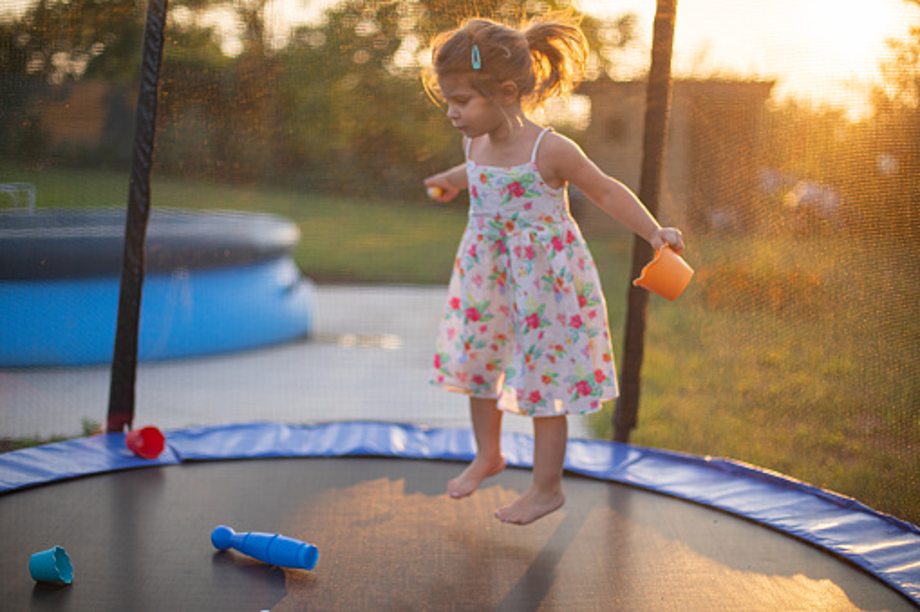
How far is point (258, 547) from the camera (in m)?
1.632
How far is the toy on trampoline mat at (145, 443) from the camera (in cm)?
226.8
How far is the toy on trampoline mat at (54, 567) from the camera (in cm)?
150.9
